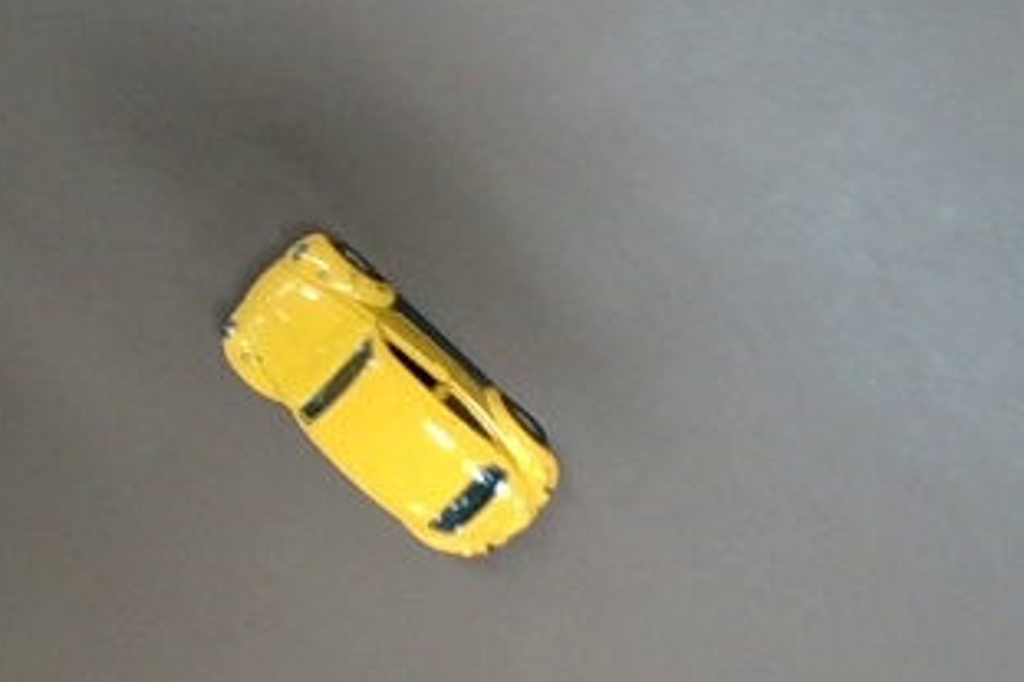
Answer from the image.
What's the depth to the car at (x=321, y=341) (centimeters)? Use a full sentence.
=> In this image, the depth of the car at (x=321, y=341) is roughly 34.4 cm.
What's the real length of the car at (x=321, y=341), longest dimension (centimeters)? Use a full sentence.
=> Taking its longest dimension, the car at (x=321, y=341) measures about 10.1 cm.
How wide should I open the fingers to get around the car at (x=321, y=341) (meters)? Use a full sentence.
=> The car at (x=321, y=341) measures 0.044 m across.
